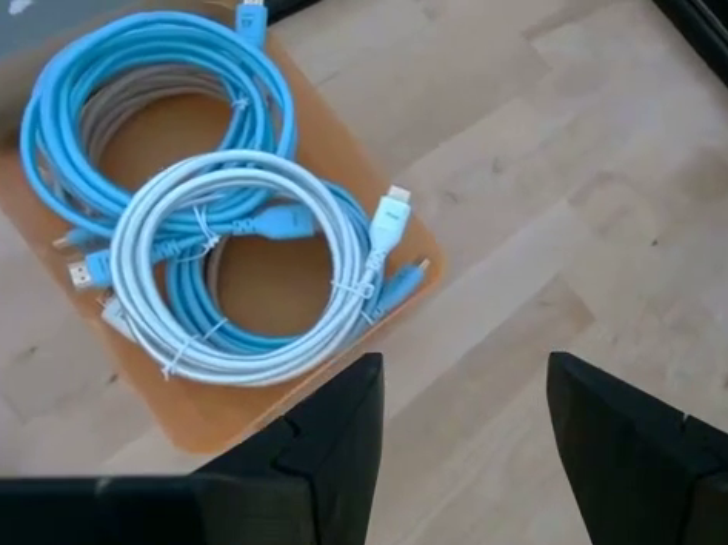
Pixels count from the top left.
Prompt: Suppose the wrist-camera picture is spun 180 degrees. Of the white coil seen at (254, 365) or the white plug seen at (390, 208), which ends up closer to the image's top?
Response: the white coil

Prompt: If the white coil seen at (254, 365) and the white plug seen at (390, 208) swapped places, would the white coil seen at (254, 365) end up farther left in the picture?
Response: no

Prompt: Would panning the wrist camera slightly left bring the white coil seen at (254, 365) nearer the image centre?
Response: yes

